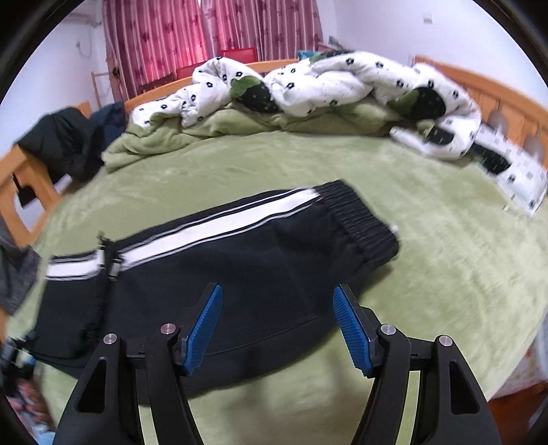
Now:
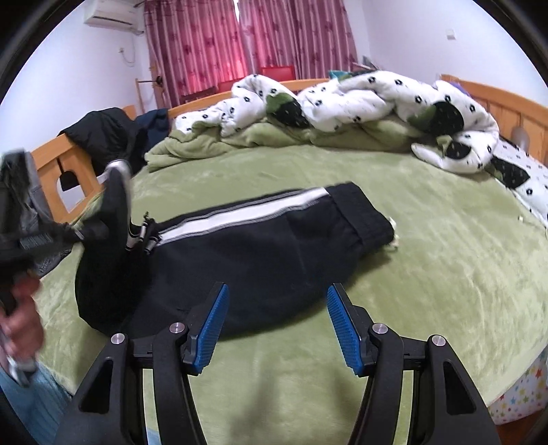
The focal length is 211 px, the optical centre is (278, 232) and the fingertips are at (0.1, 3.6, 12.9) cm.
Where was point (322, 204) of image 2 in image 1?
[313, 211]
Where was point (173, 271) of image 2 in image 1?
[145, 299]
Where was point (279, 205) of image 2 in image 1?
[261, 212]
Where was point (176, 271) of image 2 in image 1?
[148, 300]
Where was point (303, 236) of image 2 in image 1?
[294, 250]
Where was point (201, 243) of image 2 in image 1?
[173, 264]
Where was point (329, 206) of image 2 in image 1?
[322, 214]
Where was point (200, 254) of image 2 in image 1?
[174, 277]
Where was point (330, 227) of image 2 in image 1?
[325, 239]
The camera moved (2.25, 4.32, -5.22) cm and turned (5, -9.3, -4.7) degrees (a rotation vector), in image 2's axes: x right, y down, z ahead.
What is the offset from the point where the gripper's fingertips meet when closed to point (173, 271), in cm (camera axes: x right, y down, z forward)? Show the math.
Same point in image 1: (145, 299)
Lens distortion: too large to triangulate
Depth by eye ≈ 27.9 cm
Right of the camera ≈ -15.3 cm
Down from the camera ≈ 5.6 cm
Offset = (right, down, depth) - fingertips = (-15.3, 5.6, 27.9) - (0.1, 3.6, 12.9) = (-15.4, 2.0, 15.0) cm
Between the fingers? no
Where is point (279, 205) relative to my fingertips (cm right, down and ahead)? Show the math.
Same point in image 1: (261, 212)
Lens distortion: small
Corrected for the turn = (261, 212) rotated by (-5, 9.3, 4.7) degrees = (296, 231)
Disparity in y = 231 - 205 = 26 px
Pixels from centre = 231 - 232 = -1 px
Depth = (focal length × move down - pixels from centre × move ahead) / disparity = (211 × 4.32 - (-1) × (-5.22)) / 26 = (911.52 - 5.22) / 26 = 906.3 / 26 = 34.9 cm
Right of the camera = (x - centre x) × depth / focal length = (279 - 278) × 34.9 / 211 = 0.2 cm
Down from the camera = (y - centre y) × depth / focal length = (205 - 232) × 34.9 / 211 = -4.5 cm
Offset = (right, down, depth) - fingertips = (0.2, -4.5, 34.9) - (0.1, 3.6, 12.9) = (0.1, -8.1, 22.0) cm
Between the fingers? no
